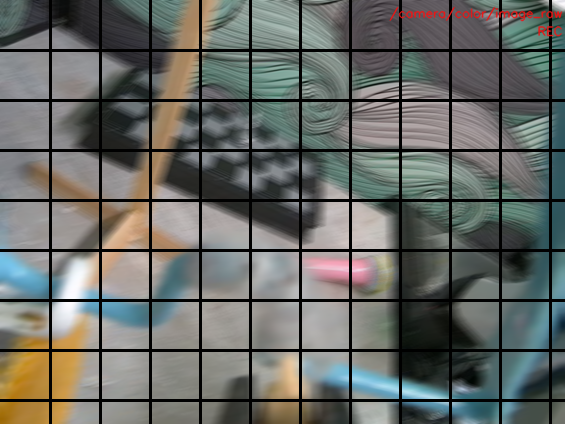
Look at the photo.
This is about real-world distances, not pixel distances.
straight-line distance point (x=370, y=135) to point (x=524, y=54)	28cm
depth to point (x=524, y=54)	60cm
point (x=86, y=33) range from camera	73cm
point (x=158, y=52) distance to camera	73cm
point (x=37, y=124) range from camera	52cm
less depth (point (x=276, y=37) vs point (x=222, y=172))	Point (x=222, y=172)
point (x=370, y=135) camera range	74cm
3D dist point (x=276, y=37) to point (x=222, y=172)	28cm
